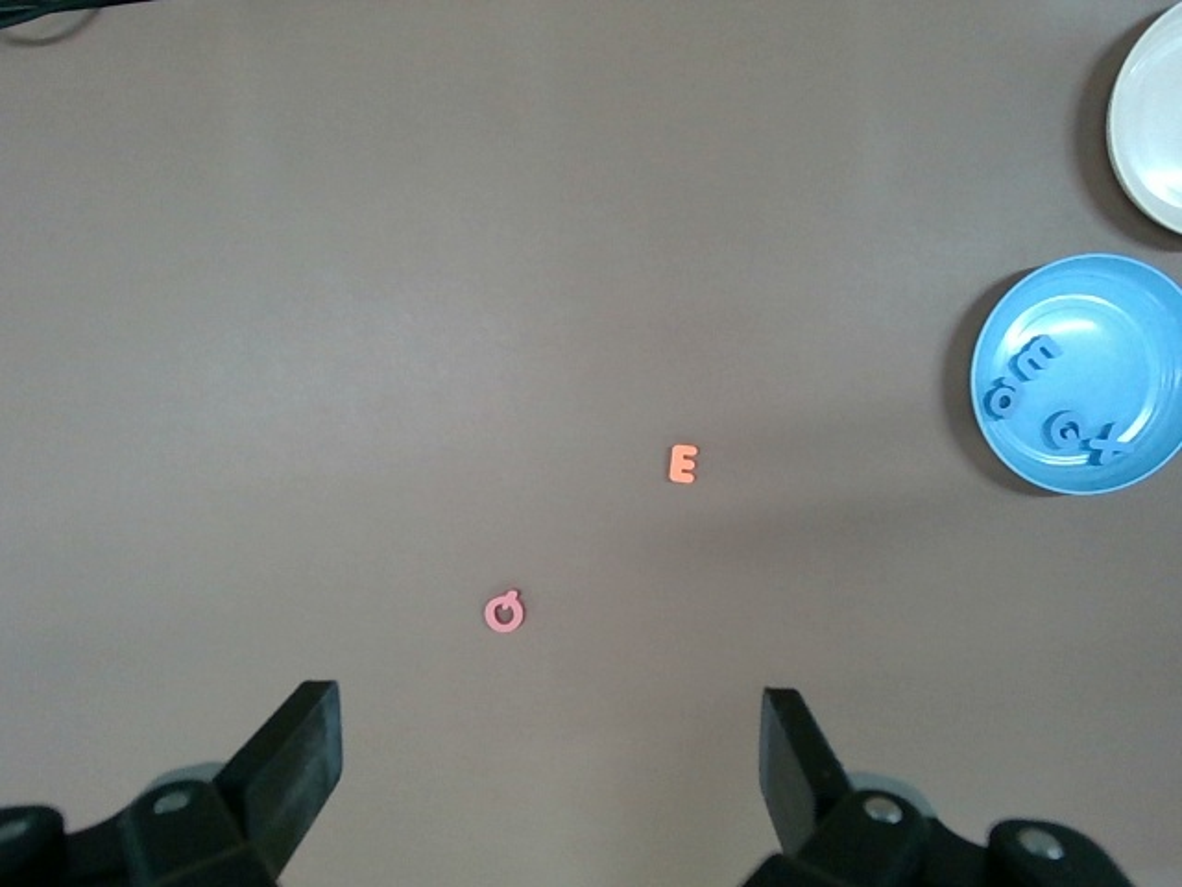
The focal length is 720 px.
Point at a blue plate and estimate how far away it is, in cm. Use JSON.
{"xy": [1077, 359], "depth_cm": 60.3}
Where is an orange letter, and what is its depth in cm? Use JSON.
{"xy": [684, 453], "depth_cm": 61.0}
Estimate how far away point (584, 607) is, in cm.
62.8
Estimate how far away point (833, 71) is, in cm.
58.9
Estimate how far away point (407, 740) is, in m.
0.638
